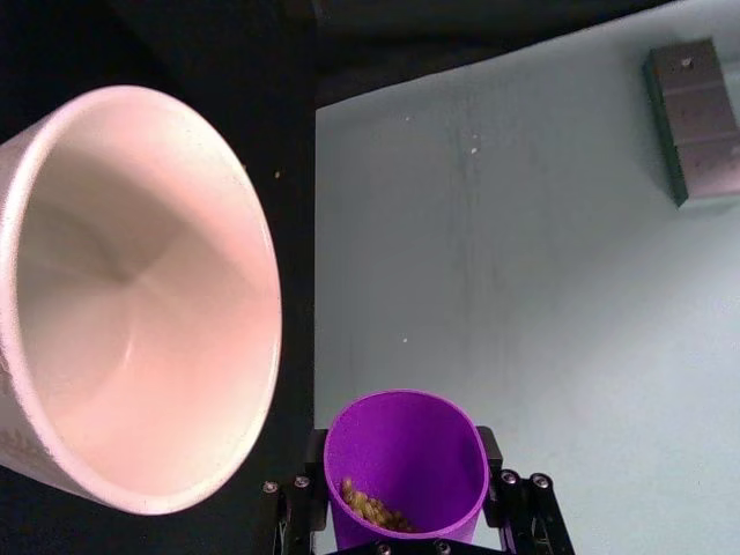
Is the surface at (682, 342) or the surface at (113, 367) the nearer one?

the surface at (113, 367)

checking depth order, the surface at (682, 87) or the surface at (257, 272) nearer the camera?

the surface at (257, 272)

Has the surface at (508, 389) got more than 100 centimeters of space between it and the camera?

nope

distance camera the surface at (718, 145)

65.9 centimeters

